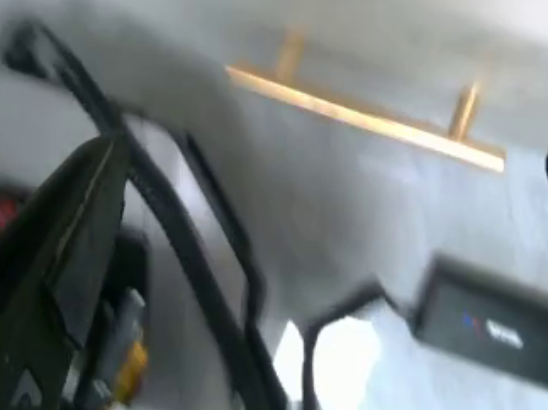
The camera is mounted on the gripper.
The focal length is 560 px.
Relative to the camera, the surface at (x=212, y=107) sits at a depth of 75.3cm.
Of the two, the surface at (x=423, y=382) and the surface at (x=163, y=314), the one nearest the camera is the surface at (x=163, y=314).
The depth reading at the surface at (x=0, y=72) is 49.4cm.
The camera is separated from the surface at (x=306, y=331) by 78.3cm.
